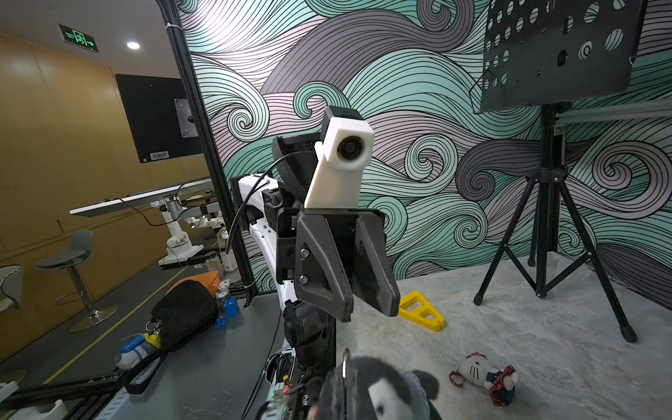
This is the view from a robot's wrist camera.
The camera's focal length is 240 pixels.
Looking at this photo, what's the depth of pixel (x=185, y=319) (centimetres)?
=> around 64.3 cm
camera to pixel (x=266, y=16) distance pls
In centimetres, please.
=> around 62.7 cm
depth check: pixel (x=581, y=397) vs pixel (x=214, y=390), which is farther
=> pixel (x=214, y=390)
Please determine how far apart pixel (x=581, y=397) and pixel (x=457, y=383) are. In centimetres, please.
=> around 18.1 cm
If I'm looking through this camera, how far away is pixel (x=230, y=117) (centimetres)?
=> around 68.9 cm
Let me know whether pixel (x=457, y=383) is farther from the camera than 24 cm. (Y/N)
=> Y
What is the distance between pixel (x=185, y=319) and pixel (x=592, y=281), measured point to point (centimetres)?
=> around 105.3 cm
